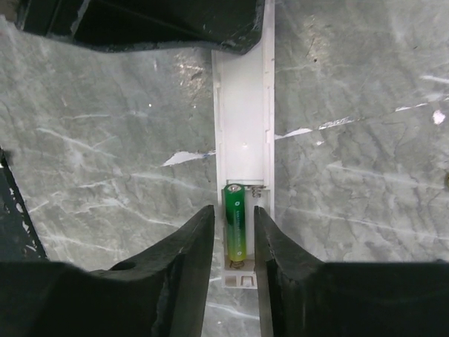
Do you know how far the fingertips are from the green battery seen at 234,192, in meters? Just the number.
0.013

